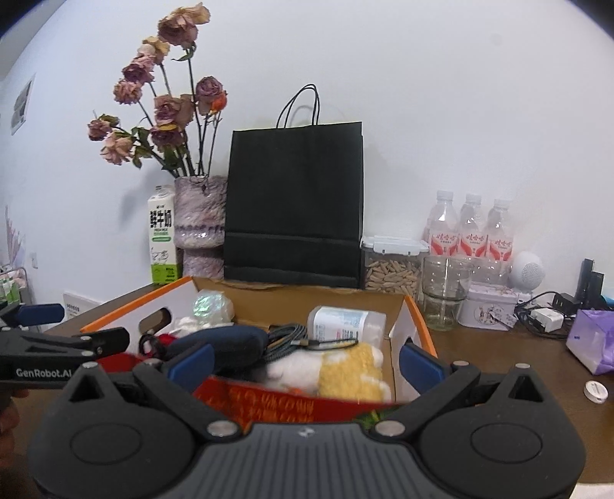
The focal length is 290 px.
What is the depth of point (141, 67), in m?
0.338
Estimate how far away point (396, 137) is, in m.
0.513
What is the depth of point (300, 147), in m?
0.467
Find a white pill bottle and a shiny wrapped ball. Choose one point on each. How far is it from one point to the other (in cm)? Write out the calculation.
White pill bottle: pixel (345, 322), depth: about 30.4 cm
Shiny wrapped ball: pixel (209, 303), depth: about 37.3 cm
Offset across the image: about 17.6 cm
Depth offset = 37.3 - 30.4 = 6.9 cm
Total distance = sqrt(offset across the image^2 + depth offset^2) = sqrt(17.6^2 + 6.9^2) = 18.9 cm
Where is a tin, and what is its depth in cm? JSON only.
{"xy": [487, 311], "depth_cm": 41.7}
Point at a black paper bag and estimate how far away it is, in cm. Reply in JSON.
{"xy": [295, 203], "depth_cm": 48.9}
